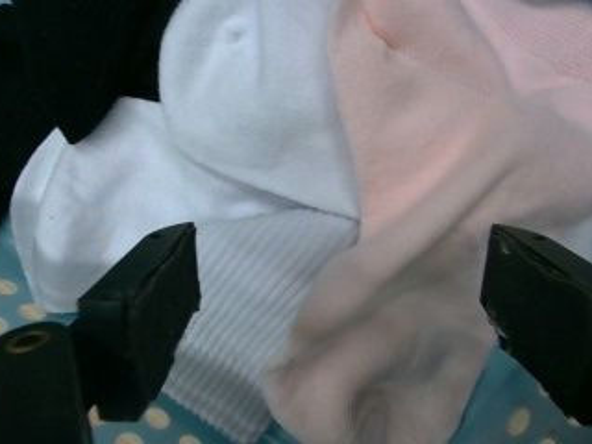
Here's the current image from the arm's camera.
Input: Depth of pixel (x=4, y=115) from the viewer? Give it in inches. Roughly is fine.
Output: 6 inches
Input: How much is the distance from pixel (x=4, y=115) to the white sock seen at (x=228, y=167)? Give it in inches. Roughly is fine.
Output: 4 inches
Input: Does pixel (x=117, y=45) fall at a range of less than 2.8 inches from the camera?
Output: nope
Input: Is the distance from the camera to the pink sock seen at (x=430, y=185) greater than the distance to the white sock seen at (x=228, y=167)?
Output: nope
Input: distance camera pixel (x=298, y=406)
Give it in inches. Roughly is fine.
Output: 5 inches
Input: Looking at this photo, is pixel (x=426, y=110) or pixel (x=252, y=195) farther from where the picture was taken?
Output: pixel (x=252, y=195)
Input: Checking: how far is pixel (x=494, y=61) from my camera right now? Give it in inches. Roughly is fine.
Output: 4 inches
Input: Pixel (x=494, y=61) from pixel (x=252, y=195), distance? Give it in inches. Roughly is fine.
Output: 3 inches
